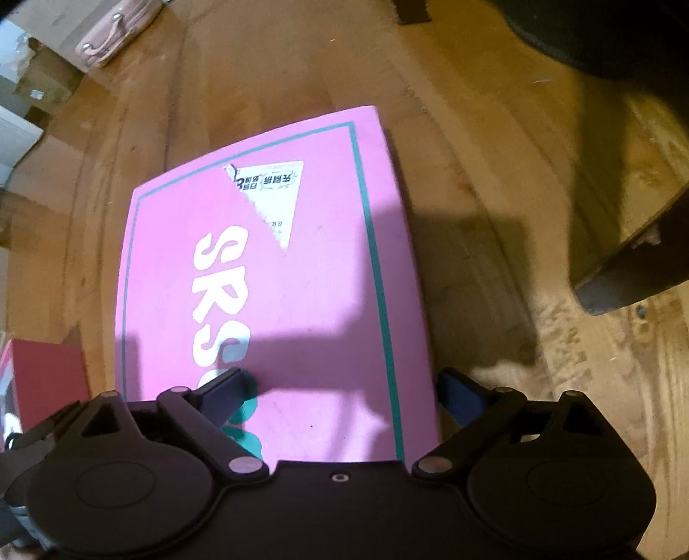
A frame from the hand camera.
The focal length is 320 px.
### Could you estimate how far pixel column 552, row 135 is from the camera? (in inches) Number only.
6.2

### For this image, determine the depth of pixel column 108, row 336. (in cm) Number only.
23.7

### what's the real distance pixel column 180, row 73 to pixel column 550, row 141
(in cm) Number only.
43.8

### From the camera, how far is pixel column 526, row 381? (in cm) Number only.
15.3

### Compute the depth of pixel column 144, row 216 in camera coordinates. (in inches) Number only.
6.4

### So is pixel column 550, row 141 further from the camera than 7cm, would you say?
Yes

